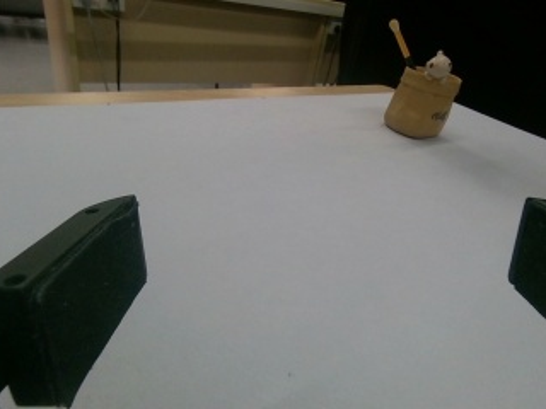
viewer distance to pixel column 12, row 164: 27.0 centimetres
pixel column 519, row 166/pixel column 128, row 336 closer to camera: Pixel column 128, row 336
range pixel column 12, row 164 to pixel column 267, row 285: 20.6 centimetres
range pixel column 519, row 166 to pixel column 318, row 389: 42.1 centimetres
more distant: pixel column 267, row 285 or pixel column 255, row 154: Pixel column 255, row 154
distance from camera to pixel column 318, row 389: 16.2 centimetres
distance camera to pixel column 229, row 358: 16.8 centimetres
